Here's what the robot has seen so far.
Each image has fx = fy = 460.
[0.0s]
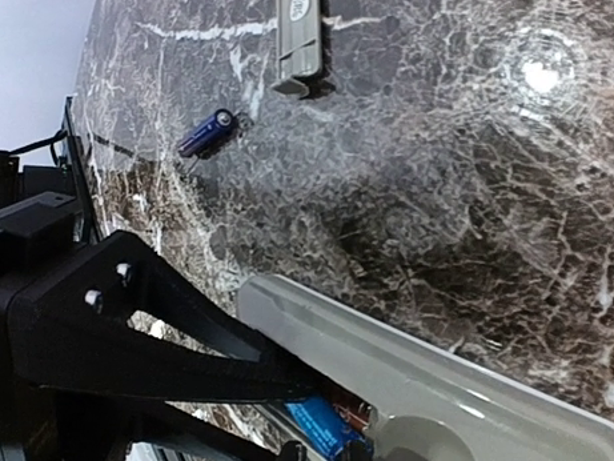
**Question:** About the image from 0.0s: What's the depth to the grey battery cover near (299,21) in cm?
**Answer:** 15.7

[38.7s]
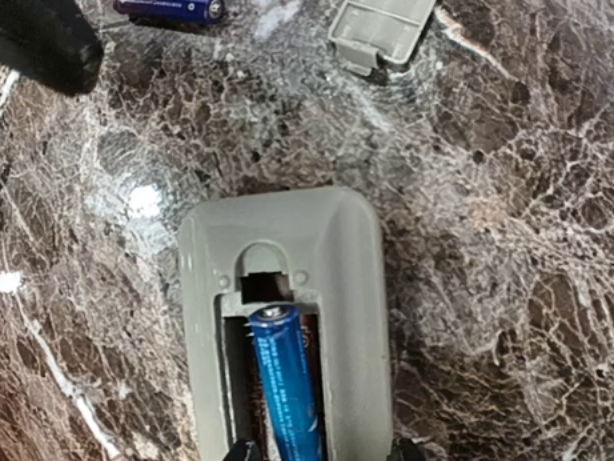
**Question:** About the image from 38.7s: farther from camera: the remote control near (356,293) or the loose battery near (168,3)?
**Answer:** loose battery

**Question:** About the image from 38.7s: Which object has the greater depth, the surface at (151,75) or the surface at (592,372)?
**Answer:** surface at (151,75)

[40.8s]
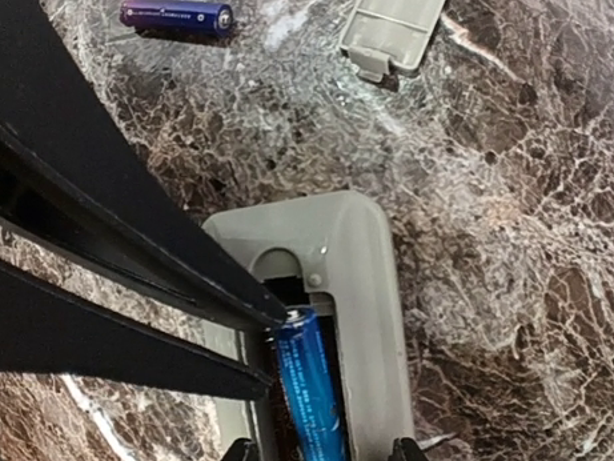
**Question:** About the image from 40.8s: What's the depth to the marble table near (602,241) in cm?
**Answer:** 10.0

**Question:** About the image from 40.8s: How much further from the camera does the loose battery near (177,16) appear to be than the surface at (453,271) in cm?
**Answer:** 2.0

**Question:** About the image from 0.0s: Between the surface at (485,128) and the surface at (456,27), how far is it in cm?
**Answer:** 3.0

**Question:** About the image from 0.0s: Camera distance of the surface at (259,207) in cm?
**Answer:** 17.9

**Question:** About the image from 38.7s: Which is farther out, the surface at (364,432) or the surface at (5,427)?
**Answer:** surface at (5,427)

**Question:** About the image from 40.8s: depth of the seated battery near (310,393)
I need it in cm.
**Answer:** 9.1

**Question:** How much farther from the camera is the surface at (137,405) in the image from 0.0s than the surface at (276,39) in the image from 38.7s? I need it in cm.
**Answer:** 2.7

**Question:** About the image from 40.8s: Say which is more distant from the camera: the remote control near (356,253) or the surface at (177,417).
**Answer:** surface at (177,417)

